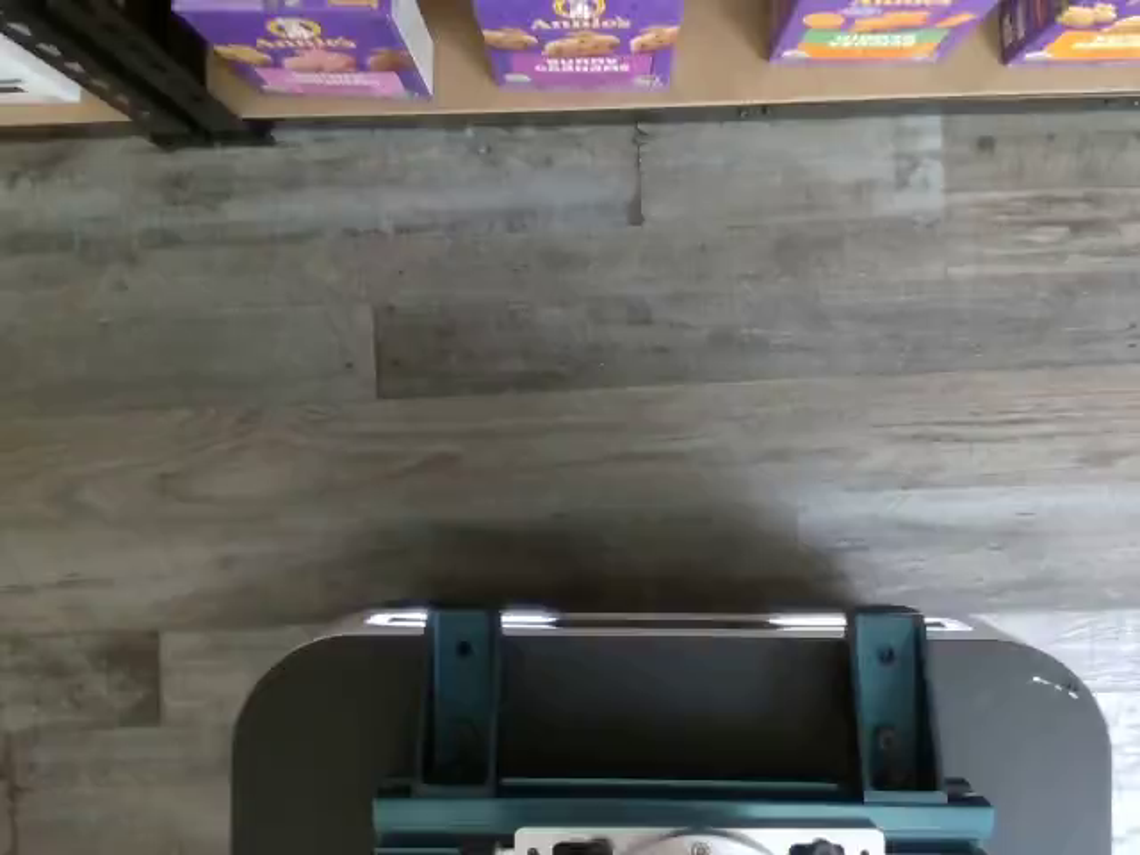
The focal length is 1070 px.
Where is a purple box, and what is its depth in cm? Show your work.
Pixel: (291, 45)
Edge pixels: (214, 48), (431, 48)
Size in pixels = 431 - 214 = 217 px
Real size: about 16.0 cm
Distance from the camera = focal length * real size / size in pixels = 1070 * 16.0 / 217 = 78.9 cm
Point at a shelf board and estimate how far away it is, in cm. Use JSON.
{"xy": [722, 70], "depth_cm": 87.4}
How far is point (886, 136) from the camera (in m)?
0.942
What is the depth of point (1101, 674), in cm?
93.5
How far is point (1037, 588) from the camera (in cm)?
93.6
